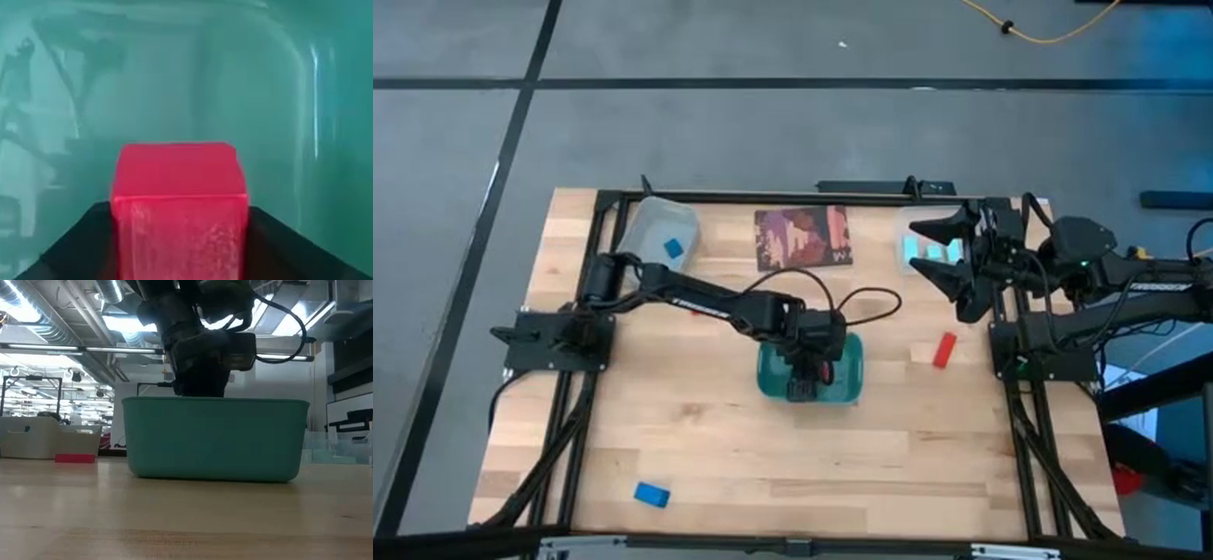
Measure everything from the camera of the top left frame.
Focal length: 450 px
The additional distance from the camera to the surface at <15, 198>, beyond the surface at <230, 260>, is 4.5 cm.
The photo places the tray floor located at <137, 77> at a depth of 14.9 cm.
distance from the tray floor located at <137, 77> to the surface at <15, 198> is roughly 5.6 cm
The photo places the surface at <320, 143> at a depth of 15.8 cm.
